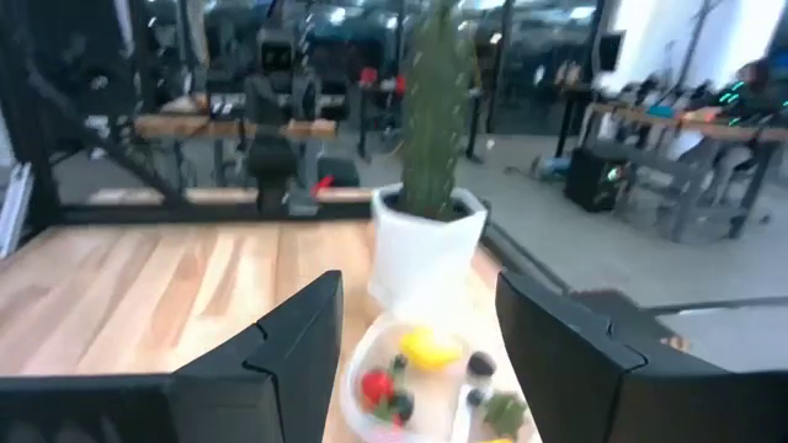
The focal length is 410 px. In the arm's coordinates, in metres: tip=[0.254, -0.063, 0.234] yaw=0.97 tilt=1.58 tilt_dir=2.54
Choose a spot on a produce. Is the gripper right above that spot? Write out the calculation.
Produce: at (376, 384)
Going straight down, the gripper lands: below the image
Gap right in the image: about -0.007 m
Gap up in the image: about 0.189 m
Image right, in the arm's axes = (cos(yaw), sin(yaw)) = (cos(0.97), sin(0.97)) = (0.565, 0.825)
Image up, in the arm's axes = (-sin(yaw), cos(yaw)) = (-0.825, 0.565)
Move = gap right * image right + gap up * image up = -0.007 * (0.565, 0.825) + 0.189 * (-0.825, 0.565) = (-0.160, 0.101) m
New position = tip + move = (0.254, -0.063) + (-0.160, 0.101) = (0.094, 0.038) m
Length of the move = sqrt((-0.160)^2 + 0.101^2) = 0.189 m
Lined up (within 0.02 m)? 0.189 >= 0.02, so no
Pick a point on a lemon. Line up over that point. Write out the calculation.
Lemon: at (424, 348)
Going straight down, the gripper lands: below the image
Gap right in the image: about 0.040 m
Gap up in the image: about 0.242 m
Image right, in the arm's axes = (cos(yaw), sin(yaw)) = (cos(0.97), sin(0.97)) = (0.565, 0.825)
Image up, in the arm's axes = (-sin(yaw), cos(yaw)) = (-0.825, 0.565)
Move = gap right * image right + gap up * image up = 0.040 * (0.565, 0.825) + 0.242 * (-0.825, 0.565) = (-0.177, 0.170) m
New position = tip + move = (0.254, -0.063) + (-0.177, 0.170) = (0.077, 0.107) m
Length of the move = sqrt((-0.177)^2 + 0.170^2) = 0.245 m
Already lined up (within 0.02 m)? 0.245 >= 0.02, so no
